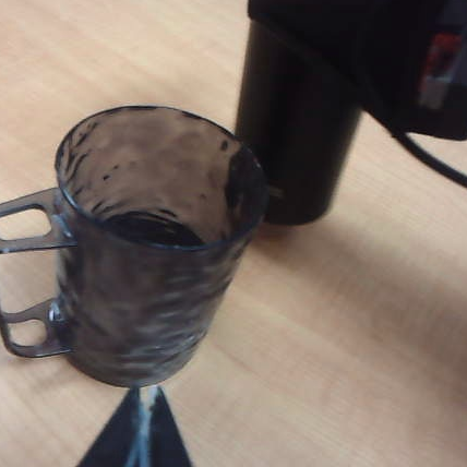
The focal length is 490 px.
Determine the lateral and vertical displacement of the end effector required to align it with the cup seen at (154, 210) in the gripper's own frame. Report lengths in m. Left by 0.010 metres, down by 0.036 metres.
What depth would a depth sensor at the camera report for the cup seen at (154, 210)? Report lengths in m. 0.235 metres.
